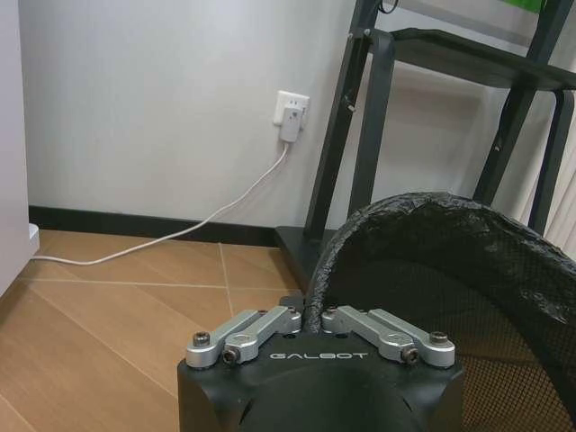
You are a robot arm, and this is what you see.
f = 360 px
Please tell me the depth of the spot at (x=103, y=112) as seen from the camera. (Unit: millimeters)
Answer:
about 817 mm
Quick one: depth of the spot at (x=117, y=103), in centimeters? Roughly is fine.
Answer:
about 82 cm
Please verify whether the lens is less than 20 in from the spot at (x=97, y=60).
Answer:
no
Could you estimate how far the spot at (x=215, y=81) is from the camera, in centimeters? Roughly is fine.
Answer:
about 85 cm
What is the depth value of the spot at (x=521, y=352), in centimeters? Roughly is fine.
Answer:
about 25 cm
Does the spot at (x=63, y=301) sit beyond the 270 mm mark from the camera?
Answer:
yes
